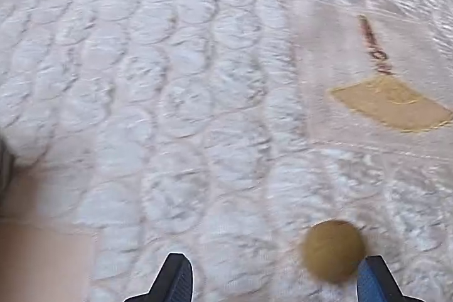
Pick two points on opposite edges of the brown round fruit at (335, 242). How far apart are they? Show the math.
True size ≈ 2.6 cm
Endpoints: (316, 281), (347, 221)
Apparent size = √((347 - 316)² + (281 - 221)²) = 68 px
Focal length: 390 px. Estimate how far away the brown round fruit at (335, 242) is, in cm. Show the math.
Distance from the camera = focal length × true size / apparent size = 390 × 2.6 / 68 = 14.9 cm
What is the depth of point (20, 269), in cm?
13.3
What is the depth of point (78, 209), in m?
0.15
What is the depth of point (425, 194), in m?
0.18
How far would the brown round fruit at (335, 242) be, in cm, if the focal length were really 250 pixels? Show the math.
Distance from the camera = focal length × true size / apparent size = 250 × 2.6 / 68 = 9.6 cm
